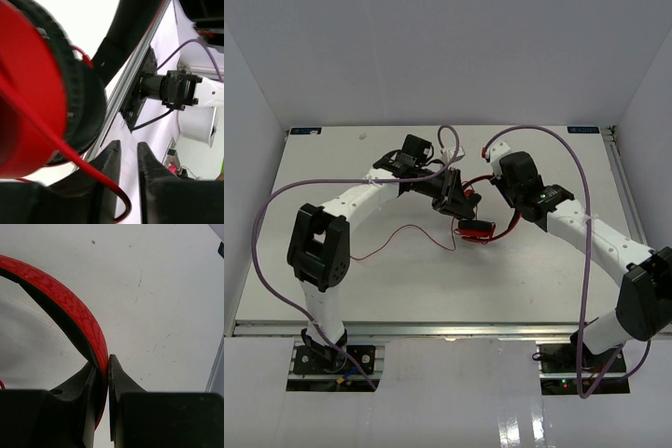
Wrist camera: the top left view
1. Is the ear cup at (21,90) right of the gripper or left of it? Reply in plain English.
The lateral correction needed for the ear cup at (21,90) is to the left.
